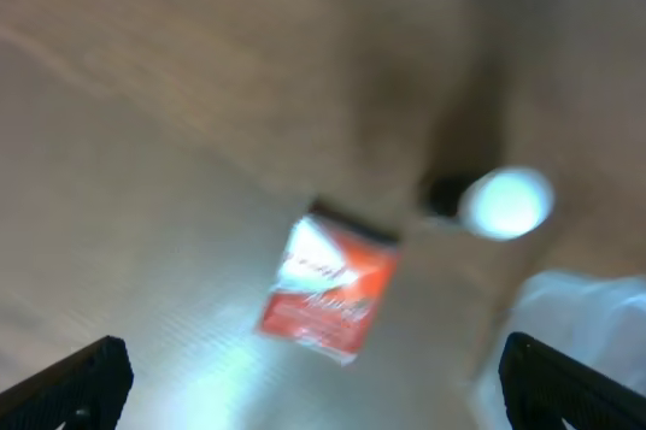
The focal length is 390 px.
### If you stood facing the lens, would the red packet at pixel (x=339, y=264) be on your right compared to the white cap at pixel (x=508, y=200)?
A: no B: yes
B

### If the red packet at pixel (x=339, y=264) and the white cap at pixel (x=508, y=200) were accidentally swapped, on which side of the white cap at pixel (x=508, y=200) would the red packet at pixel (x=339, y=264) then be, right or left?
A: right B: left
A

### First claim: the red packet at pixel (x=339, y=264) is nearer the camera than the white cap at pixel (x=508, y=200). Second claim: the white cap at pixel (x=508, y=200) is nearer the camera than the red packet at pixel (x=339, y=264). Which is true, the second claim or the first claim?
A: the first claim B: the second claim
B

